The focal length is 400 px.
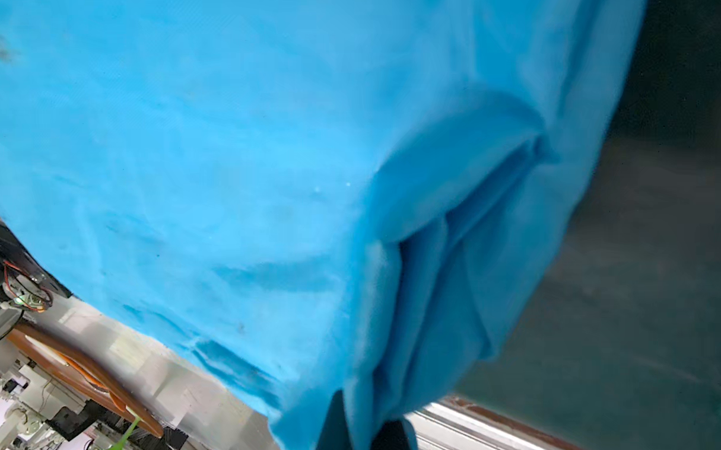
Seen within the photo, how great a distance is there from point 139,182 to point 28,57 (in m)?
0.046

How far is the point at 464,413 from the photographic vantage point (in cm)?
17.4

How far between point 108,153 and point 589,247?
138 mm

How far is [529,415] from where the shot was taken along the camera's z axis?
0.153 meters

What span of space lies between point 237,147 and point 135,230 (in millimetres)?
79

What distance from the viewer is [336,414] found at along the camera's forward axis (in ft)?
0.283

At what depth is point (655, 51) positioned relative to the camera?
6.5 centimetres

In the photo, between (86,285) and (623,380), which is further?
(86,285)

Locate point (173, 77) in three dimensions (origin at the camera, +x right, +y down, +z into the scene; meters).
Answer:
(-0.044, -0.032, 0.089)

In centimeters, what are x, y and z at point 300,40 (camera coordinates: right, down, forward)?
(-1.1, -3.2, 7.1)

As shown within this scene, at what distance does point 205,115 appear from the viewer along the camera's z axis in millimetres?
92

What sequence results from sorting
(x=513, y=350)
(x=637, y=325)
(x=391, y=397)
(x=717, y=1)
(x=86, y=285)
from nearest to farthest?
(x=717, y=1), (x=391, y=397), (x=637, y=325), (x=513, y=350), (x=86, y=285)

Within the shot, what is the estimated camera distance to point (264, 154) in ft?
0.301

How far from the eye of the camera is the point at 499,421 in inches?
6.54

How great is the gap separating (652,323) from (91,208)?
18.8 cm

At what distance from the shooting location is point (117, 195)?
0.447ft

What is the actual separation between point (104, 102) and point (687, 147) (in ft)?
0.447

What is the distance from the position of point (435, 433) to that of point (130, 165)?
0.171 m

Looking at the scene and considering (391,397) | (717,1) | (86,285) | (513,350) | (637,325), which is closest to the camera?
(717,1)

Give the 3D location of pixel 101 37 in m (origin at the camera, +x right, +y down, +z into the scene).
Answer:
(-0.064, -0.043, 0.092)

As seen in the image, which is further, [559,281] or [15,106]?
[15,106]

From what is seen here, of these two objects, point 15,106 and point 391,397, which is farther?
point 15,106

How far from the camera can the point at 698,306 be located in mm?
94
